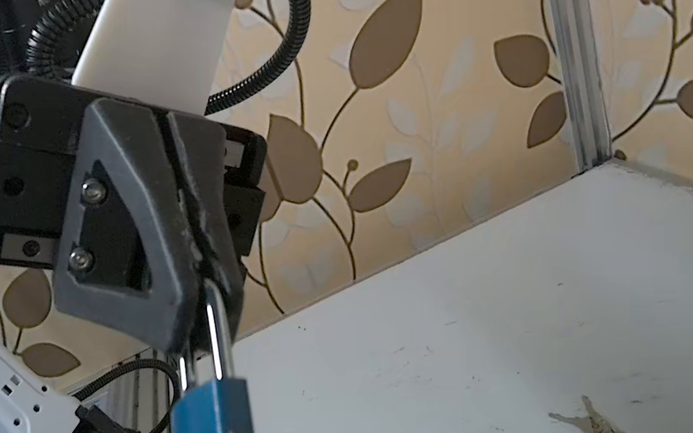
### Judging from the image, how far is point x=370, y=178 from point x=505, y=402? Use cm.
35.9 cm

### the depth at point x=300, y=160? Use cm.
Close to 75.5 cm.

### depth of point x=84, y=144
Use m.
0.138 m from the camera.

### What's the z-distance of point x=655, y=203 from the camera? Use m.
I'd estimate 0.747 m.

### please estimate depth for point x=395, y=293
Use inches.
Point x=395, y=293 sits about 28.6 in away.

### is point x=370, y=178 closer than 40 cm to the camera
No

